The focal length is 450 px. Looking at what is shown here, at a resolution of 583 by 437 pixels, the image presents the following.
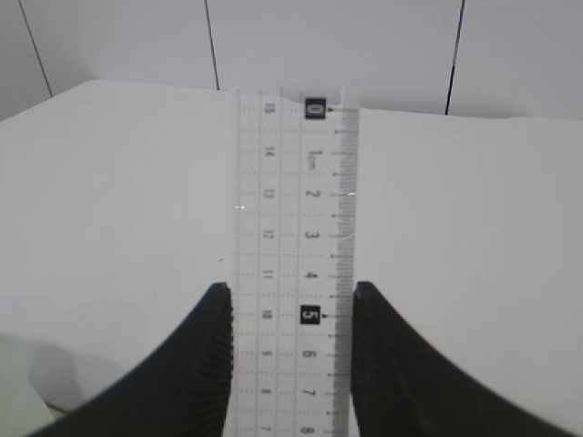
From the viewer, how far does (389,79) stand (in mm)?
685

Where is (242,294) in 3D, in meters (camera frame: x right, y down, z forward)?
(-0.012, 0.019, 0.112)

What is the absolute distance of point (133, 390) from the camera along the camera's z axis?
0.072m

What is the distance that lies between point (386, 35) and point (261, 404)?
0.637 m

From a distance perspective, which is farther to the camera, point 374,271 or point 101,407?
point 374,271

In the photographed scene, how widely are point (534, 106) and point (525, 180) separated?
0.594 ft

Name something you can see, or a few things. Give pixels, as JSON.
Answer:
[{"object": "clear ruler", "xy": [297, 238]}]

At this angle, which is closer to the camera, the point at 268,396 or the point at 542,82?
the point at 268,396

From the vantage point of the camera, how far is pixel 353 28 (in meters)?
0.663

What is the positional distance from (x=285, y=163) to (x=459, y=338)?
28.9 centimetres

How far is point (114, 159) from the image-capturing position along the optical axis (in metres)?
0.621

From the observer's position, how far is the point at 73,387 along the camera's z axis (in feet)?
1.084

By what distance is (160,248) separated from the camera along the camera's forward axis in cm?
45.4

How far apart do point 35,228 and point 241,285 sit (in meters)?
0.467

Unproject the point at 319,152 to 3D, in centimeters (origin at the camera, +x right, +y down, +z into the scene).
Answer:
(0.6, -1.5, 10.5)

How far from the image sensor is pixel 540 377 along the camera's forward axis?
31.2 cm

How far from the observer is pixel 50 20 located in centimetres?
87.7
